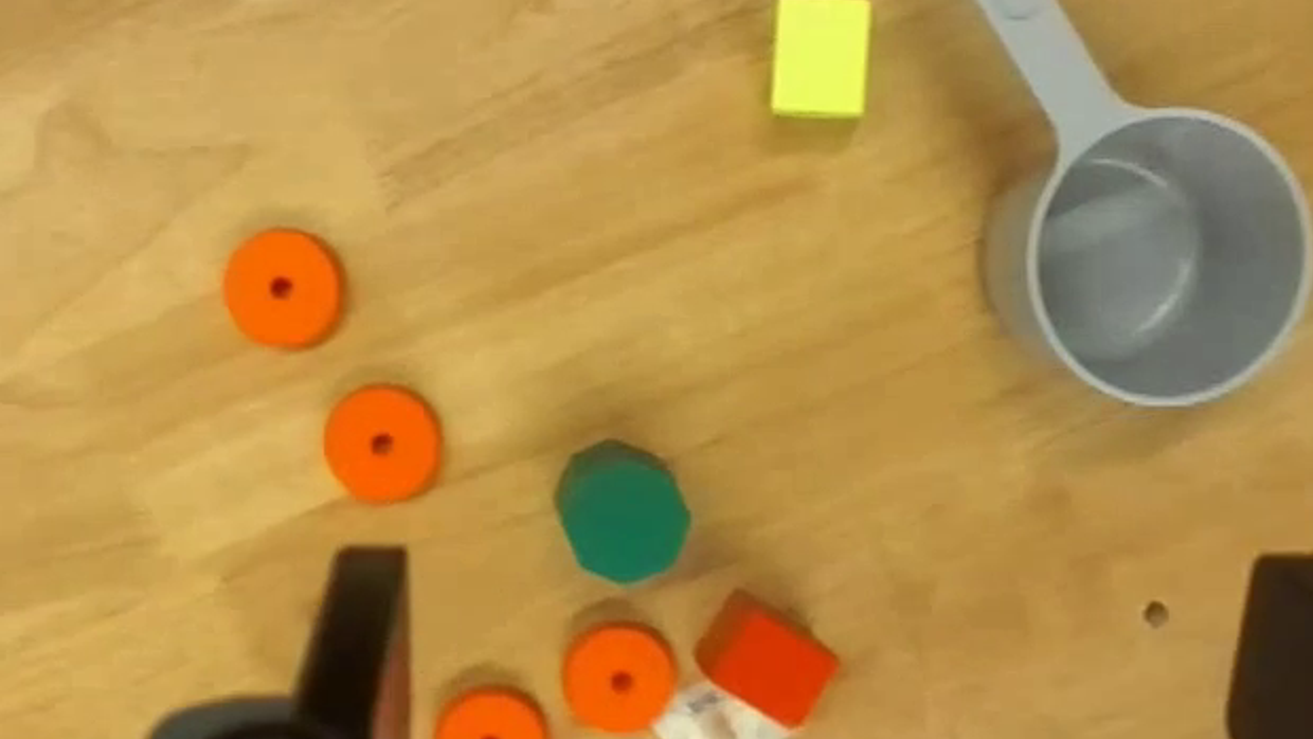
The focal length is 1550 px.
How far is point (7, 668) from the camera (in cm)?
50.7
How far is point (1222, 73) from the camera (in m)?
0.507
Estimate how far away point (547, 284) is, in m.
0.502
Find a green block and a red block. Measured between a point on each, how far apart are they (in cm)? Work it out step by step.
Green block: at (621, 515), depth ≈ 47.1 cm
Red block: at (771, 661), depth ≈ 48.6 cm
Offset across the image ≈ 6.7 cm
Depth offset = 48.6 − 47.1 = 1.5 cm
Straight-line distance = √(offset across the image² + depth offset²) = √(6.7² + 1.5²) = 6.9 cm
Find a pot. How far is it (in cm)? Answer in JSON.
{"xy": [1233, 261], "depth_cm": 49.0}
